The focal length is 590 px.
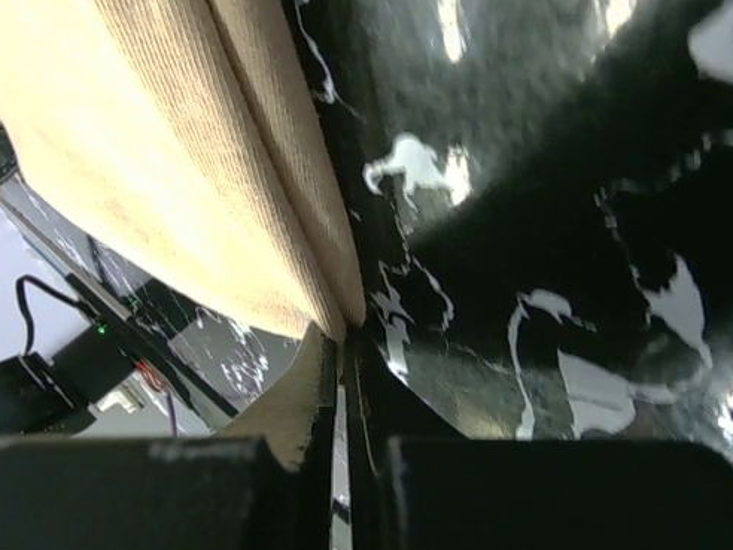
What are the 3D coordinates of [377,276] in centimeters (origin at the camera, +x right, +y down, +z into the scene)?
(0.2, 0.0, 12.4)

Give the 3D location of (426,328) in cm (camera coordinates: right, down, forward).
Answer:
(1.3, 1.1, 12.4)

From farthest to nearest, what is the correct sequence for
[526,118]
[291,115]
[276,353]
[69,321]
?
[69,321], [276,353], [291,115], [526,118]

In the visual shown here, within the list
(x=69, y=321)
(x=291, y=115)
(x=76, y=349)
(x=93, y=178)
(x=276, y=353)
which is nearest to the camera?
(x=291, y=115)

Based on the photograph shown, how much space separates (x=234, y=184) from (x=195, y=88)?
18 mm

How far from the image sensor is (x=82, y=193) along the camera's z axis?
0.643ft

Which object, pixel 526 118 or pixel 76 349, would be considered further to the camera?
pixel 76 349

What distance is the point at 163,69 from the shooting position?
9.3cm

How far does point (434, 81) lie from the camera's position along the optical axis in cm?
7.6

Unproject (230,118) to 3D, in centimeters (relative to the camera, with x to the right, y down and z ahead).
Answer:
(-2.2, -2.6, 9.4)

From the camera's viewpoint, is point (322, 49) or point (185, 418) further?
point (185, 418)

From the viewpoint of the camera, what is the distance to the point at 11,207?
623mm

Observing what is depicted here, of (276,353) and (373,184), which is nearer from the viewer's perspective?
(373,184)

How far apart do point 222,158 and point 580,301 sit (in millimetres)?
63

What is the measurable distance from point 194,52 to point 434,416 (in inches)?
2.60

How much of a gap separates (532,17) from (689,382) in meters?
0.053

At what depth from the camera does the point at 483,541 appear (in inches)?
1.23

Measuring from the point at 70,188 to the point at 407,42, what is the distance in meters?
0.168

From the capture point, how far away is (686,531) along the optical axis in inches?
1.25

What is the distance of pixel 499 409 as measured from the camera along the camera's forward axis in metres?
0.126

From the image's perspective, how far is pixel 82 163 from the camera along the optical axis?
0.180 metres

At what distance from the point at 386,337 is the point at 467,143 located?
71mm

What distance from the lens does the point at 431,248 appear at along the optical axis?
0.103 metres
